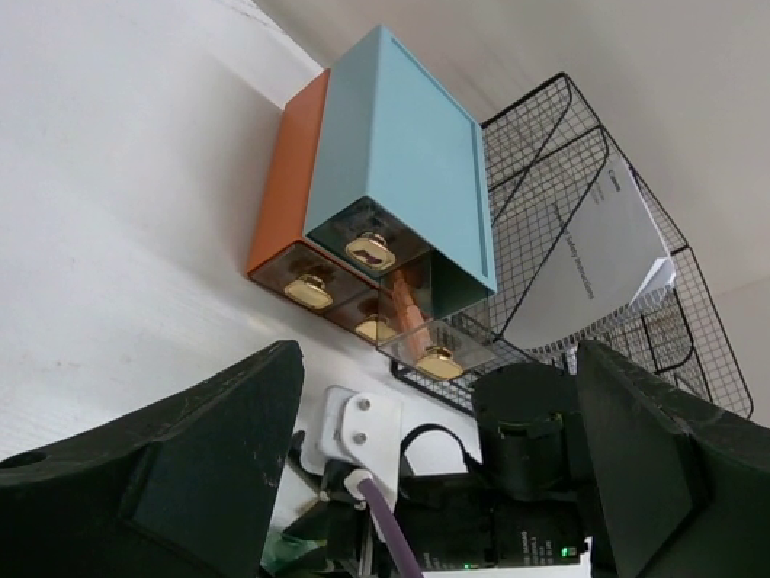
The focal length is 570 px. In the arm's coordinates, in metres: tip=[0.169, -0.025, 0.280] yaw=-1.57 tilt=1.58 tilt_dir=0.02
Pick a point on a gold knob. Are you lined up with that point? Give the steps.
Gold knob: pixel (305, 289)
Spot straight below the gripper: (15, 549)
Gap right in the picture ≈ 0.103 m
Gap up in the picture ≈ 0.214 m
Picture right, in the arm's axes = (cos(yaw), sin(yaw)) = (cos(-1.57), sin(-1.57)) = (0.001, -1.000)
Picture up, in the arm's axes = (-sin(yaw), cos(yaw)) = (1.000, 0.001)
Move = gap right × picture right + gap up × picture up = 0.103 × (0.001, -1.000) + 0.214 × (1.000, 0.001) = (0.214, -0.103) m
Target = tip + move = (0.169, -0.025) + (0.214, -0.103) = (0.383, -0.128) m
Distance to move = √(0.214² + (-0.103)²) = 0.237 m
Lined up (within 0.02 m)? 0.237 ≥ 0.02, so no
